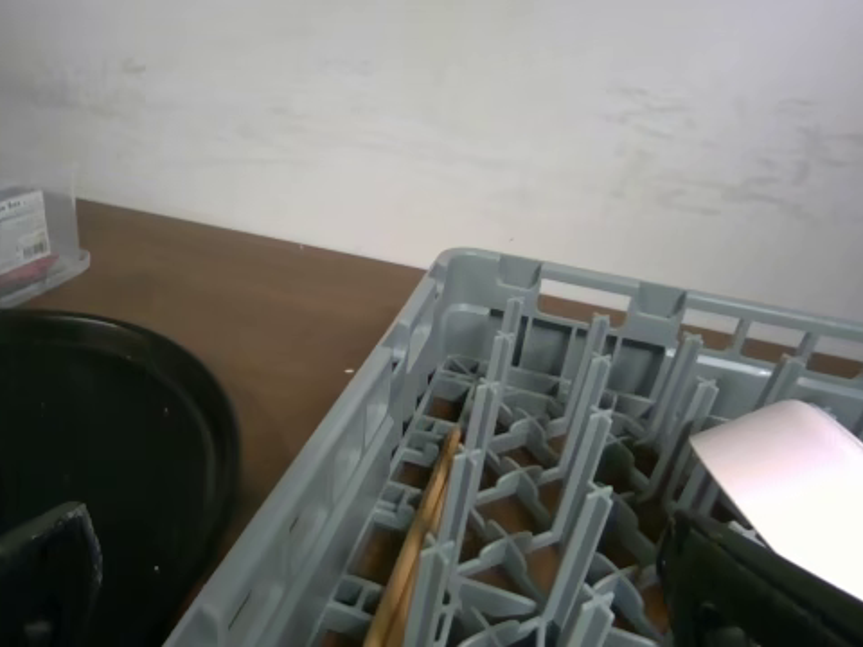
Q: Is the chopsticks at x=421, y=523 located on the left relative to the gripper in this image?
A: nope
Q: I need the approach-axis distance from the fingertips to the chopsticks at x=421, y=523. Tell me briefly.
A: About 15 cm, forward only.
